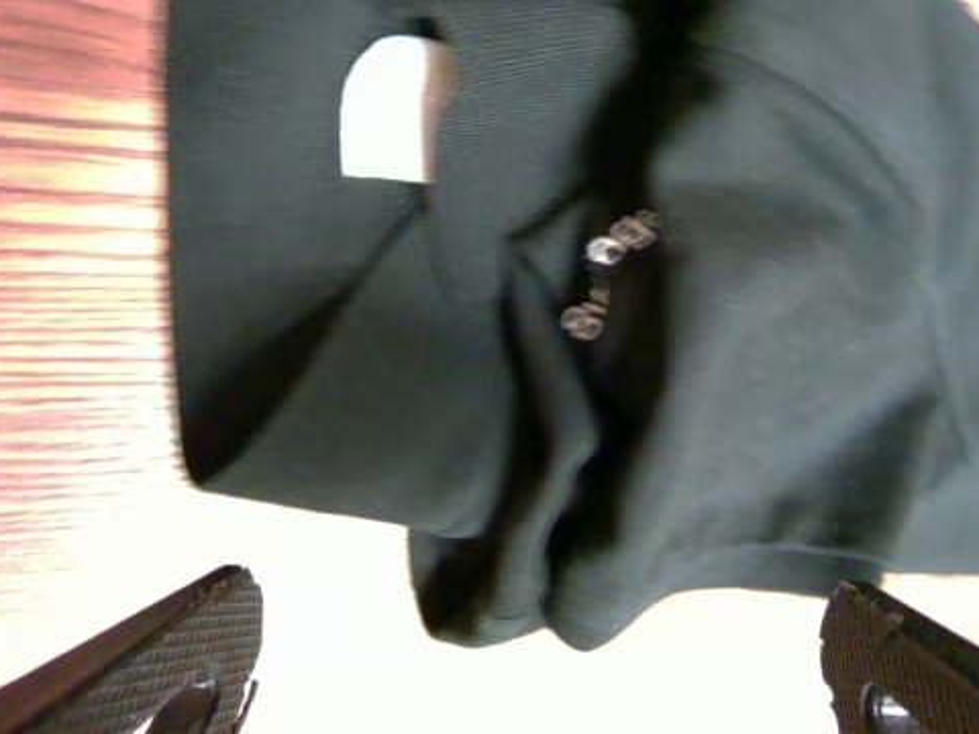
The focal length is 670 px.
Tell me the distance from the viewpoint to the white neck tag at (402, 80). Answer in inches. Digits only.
5.9
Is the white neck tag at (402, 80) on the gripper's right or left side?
left
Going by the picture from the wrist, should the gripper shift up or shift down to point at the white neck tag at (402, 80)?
up
